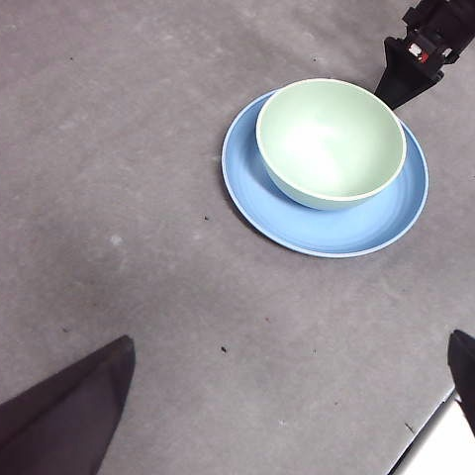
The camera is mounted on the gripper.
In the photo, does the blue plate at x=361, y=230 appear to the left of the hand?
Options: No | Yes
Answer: No
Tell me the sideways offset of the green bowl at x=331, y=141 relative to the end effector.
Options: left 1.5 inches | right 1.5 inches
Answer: right 1.5 inches
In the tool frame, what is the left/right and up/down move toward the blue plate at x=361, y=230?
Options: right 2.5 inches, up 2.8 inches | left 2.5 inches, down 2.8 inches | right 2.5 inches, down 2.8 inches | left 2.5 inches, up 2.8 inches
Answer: right 2.5 inches, down 2.8 inches
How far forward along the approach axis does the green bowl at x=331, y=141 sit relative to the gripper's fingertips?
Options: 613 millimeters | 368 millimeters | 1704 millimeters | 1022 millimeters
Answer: 368 millimeters
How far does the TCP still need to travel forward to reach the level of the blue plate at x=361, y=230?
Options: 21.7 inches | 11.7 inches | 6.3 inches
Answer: 11.7 inches
